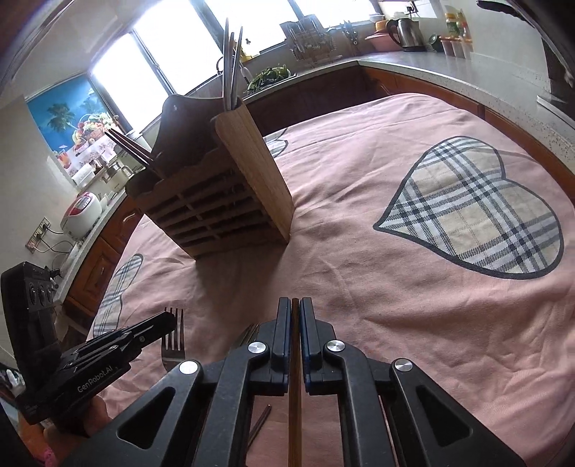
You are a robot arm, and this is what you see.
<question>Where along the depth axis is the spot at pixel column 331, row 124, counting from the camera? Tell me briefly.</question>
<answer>Around 15.0 inches.</answer>
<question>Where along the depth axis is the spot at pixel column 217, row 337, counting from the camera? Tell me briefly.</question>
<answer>Around 7.1 inches.</answer>
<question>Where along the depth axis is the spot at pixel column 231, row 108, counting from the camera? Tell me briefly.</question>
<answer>Around 6.4 inches.</answer>
